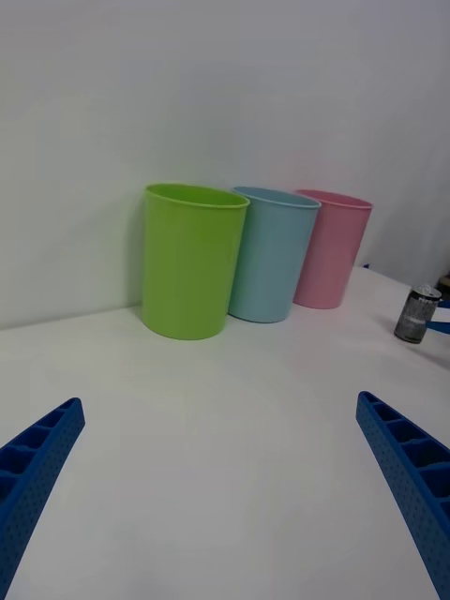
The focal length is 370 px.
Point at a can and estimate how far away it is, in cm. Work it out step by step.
Location: (414, 314)
Edges: (404, 340), (429, 286)
Apparent span = sqrt((429 - 404)^2 + (340 - 286)^2) = 60 px
Real span ≈ 10.8 cm
Distance = focal length * real span / apparent span = 370 * 10.8 / 60 = 66.6 cm
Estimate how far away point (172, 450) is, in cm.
38.1
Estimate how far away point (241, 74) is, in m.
0.57
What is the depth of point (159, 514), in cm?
31.7
